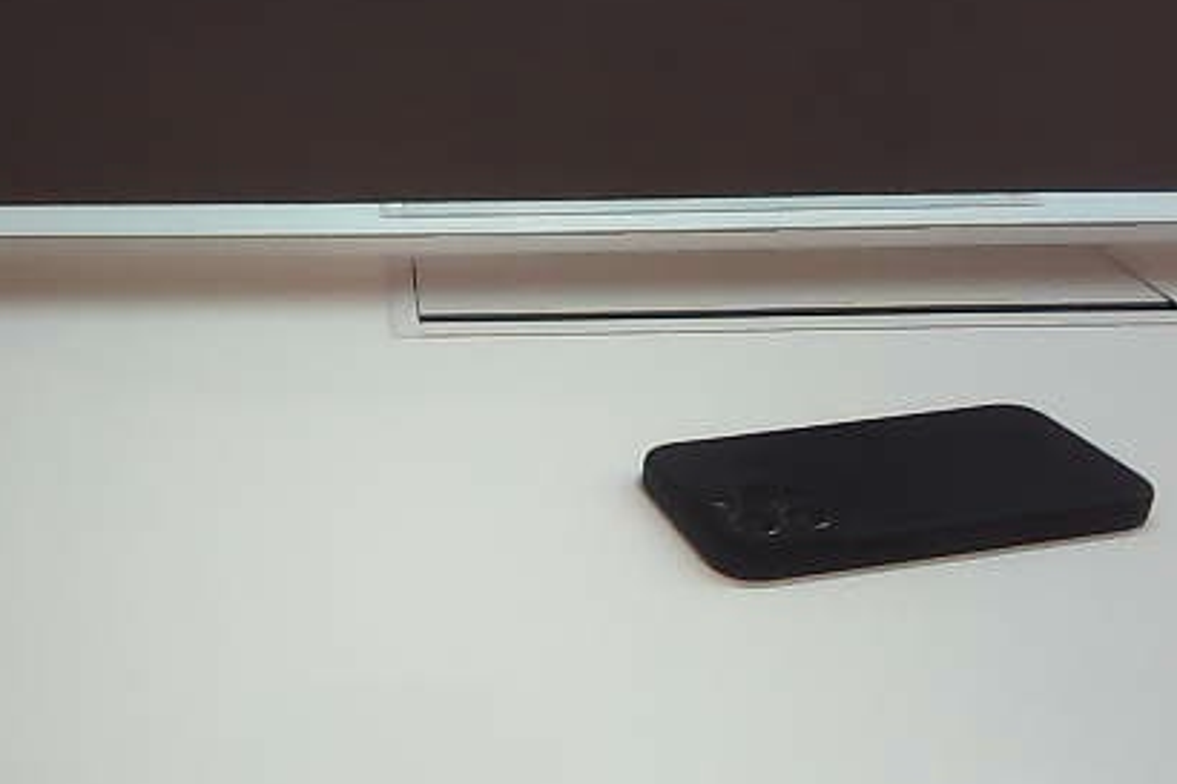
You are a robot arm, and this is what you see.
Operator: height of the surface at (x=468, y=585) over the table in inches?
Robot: Around 0.0 inches.
